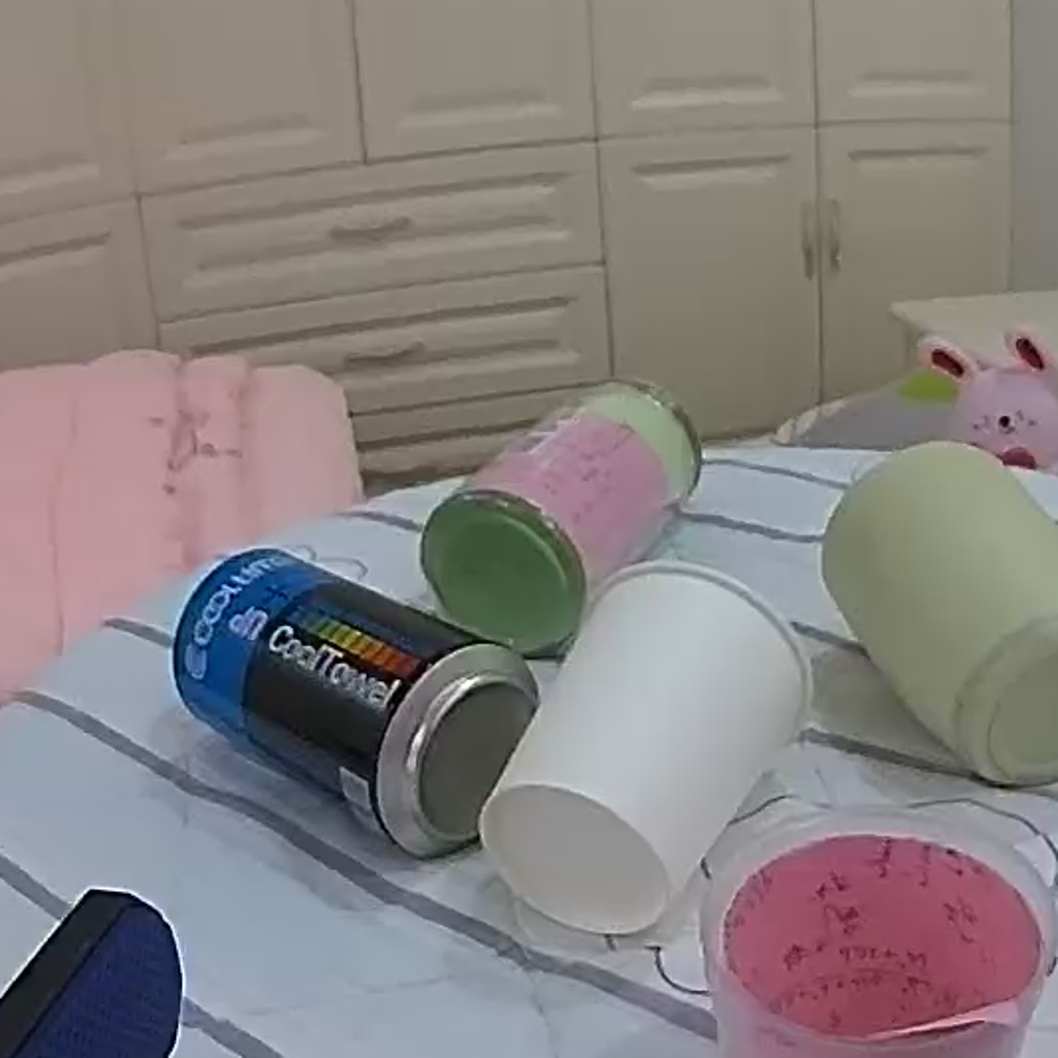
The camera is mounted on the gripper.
> Which way, left or right, would the blue can at (357, 694) travel in the picture if someone kicked it straight away from the white paper cup at (654, 743)?
left
> From the camera's view, does putting your hand on the left side of the pale green cup at (981, 644) and pushing move the pale green cup at (981, 644) toward the blue can at (357, 694)?
no
> Keeping the pink-and-green can at (565, 526) visible while masking the pale green cup at (981, 644), from which side of the image should a card slide in: left or right?
right
> Compared with the pink-and-green can at (565, 526), does the blue can at (357, 694) have more room between it and the photo's bottom edge?
no
